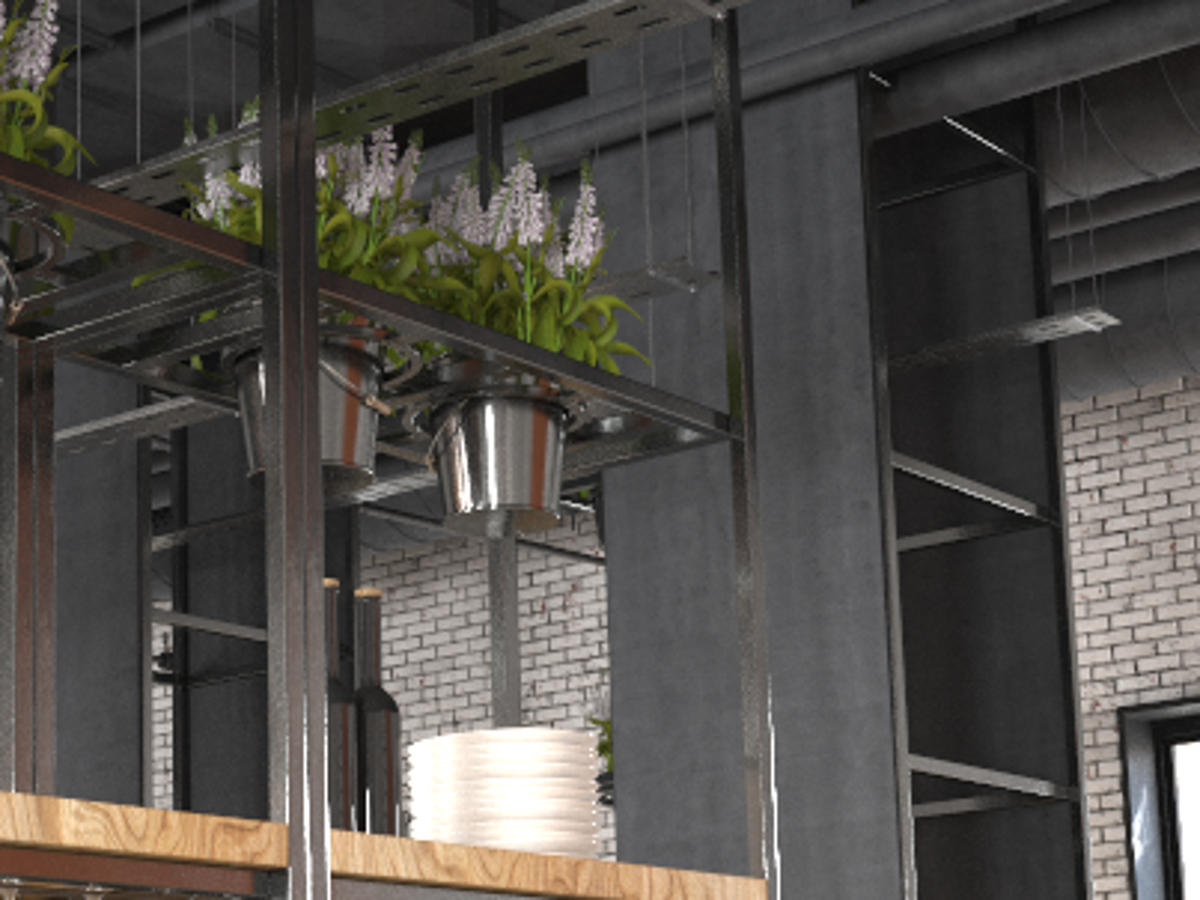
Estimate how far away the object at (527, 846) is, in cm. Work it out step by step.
Endpoints: (470, 845), (595, 838)
Actual size ≈ 21.8 cm
Size in pixels = sqrt((595 - 470)^2 + (845 - 838)^2) = 125 px
Focal length ≈ 2640 px
Distance from the camera = focal length * actual size / size in pixels = 2640 * 21.8 / 125 = 460.4 cm
